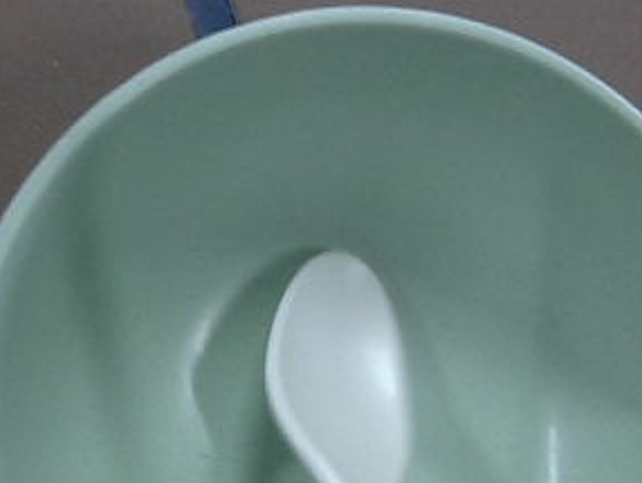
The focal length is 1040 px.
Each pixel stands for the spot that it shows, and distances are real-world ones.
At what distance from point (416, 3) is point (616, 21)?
0.046 m

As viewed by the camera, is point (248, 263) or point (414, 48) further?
point (248, 263)

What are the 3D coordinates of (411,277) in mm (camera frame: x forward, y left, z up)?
(211, -18, -7)

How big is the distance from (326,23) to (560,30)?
8.4cm

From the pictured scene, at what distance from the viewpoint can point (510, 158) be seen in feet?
0.630

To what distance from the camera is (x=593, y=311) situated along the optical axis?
0.654 feet

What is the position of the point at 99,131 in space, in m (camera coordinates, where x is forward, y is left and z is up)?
(0.162, 0.034, 0.017)

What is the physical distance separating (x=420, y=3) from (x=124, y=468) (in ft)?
0.382

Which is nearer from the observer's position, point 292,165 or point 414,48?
point 414,48

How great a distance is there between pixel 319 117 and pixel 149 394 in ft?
0.204

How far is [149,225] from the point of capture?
18.8cm

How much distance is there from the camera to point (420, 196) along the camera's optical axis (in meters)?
0.203

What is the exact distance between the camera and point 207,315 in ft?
0.677

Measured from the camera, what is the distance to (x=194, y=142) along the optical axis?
180mm

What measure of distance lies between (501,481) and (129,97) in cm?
10.6

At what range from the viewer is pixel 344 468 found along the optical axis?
0.183 meters

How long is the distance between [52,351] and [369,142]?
68 mm

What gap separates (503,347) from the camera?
0.210 metres

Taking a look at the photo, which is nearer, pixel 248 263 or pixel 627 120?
pixel 627 120

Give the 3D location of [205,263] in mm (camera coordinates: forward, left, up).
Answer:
(203, 22, -4)

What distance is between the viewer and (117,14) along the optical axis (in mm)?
219
